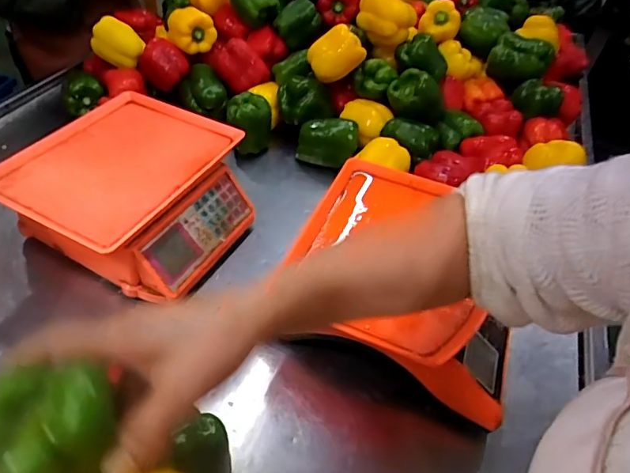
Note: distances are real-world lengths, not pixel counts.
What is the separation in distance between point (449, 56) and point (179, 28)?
53.1 centimetres

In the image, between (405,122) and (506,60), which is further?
(506,60)

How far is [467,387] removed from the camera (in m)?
0.516

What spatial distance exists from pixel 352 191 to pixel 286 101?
0.945 ft

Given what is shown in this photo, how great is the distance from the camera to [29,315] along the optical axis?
561mm

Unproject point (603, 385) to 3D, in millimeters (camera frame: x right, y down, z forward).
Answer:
(167, 86, 282)

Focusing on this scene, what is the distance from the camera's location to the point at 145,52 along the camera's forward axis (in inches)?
33.20

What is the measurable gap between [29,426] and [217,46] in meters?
0.851

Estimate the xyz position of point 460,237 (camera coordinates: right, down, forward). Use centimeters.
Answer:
(10.6, 0.0, 34.6)

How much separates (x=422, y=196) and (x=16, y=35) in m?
0.929

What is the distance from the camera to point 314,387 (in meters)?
0.546

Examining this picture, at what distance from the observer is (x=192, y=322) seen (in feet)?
0.860

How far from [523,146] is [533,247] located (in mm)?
583

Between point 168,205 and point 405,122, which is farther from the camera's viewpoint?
point 405,122

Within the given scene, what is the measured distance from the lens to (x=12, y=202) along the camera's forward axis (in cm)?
53.0

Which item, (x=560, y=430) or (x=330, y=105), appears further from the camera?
(x=330, y=105)

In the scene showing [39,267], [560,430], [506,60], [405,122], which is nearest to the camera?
[560,430]

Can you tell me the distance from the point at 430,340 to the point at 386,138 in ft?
1.336

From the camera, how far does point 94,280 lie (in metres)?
0.608

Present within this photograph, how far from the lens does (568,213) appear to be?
0.285m

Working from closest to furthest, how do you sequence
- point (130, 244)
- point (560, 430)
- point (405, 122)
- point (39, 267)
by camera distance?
1. point (560, 430)
2. point (130, 244)
3. point (39, 267)
4. point (405, 122)

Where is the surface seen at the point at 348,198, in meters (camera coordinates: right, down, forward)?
(0.044, -0.053, 0.633)

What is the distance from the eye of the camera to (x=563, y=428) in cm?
29.4
